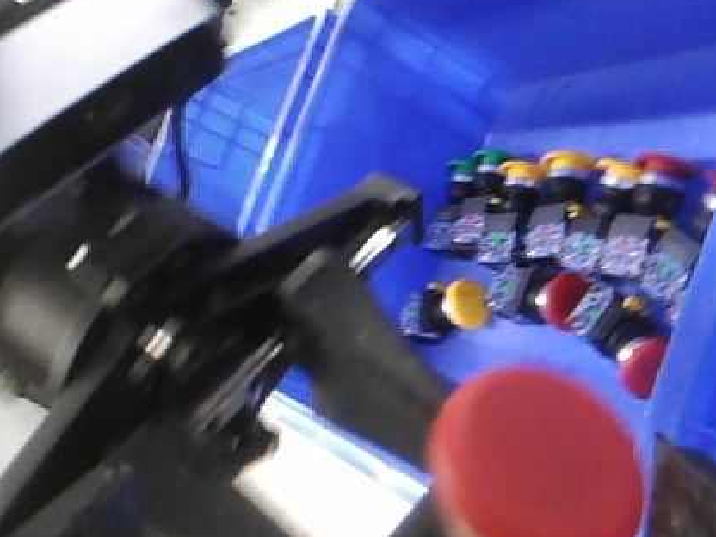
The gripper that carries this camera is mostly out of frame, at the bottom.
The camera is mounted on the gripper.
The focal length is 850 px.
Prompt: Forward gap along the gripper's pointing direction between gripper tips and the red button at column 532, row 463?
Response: ~2.3 cm

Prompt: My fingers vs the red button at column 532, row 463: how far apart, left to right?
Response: right 2.2 cm

